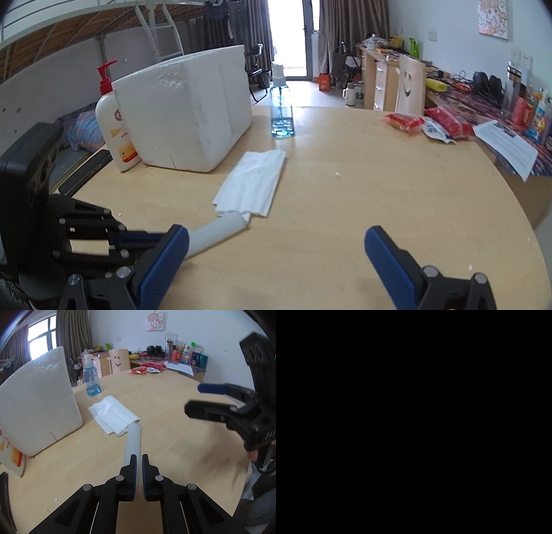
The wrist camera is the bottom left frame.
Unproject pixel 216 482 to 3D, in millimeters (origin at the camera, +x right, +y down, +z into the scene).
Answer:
(119, 80, 115)

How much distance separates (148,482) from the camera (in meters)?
0.078

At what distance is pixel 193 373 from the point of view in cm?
55.0

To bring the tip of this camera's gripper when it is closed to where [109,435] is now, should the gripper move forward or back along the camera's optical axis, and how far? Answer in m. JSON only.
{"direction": "forward", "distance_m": 0.051}

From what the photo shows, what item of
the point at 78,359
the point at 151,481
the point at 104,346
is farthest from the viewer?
the point at 78,359

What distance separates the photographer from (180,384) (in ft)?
1.178

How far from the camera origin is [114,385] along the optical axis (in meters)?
0.336

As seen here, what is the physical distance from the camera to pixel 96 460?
0.147 m

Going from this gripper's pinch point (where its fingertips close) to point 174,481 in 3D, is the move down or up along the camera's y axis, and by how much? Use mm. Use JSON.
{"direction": "down", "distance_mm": 35}

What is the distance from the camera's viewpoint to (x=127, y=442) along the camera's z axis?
6.76 inches

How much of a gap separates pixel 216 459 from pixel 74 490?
0.230 m

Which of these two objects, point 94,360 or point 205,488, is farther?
point 94,360

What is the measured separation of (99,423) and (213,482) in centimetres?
22.9

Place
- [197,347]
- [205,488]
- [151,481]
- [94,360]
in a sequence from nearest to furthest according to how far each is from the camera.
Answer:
1. [151,481]
2. [205,488]
3. [197,347]
4. [94,360]

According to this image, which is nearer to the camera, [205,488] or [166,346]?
[205,488]

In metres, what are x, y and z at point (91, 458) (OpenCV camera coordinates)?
(-0.072, 0.044, 0.149)

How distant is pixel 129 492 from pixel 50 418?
0.171 m

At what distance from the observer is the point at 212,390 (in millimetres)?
145

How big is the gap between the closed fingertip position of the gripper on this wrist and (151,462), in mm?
28

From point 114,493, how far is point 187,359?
3.603 ft

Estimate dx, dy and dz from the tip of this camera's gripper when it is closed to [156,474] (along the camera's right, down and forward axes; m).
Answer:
(0.016, 0.004, -0.045)

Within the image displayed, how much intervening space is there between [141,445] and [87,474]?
0.095 meters

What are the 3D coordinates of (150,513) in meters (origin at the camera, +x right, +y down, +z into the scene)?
(0.013, 0.100, 0.097)

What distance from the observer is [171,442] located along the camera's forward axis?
17.2 cm

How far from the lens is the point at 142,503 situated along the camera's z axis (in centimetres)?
10.7

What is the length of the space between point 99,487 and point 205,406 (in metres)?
0.112

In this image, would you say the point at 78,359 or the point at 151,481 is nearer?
the point at 151,481
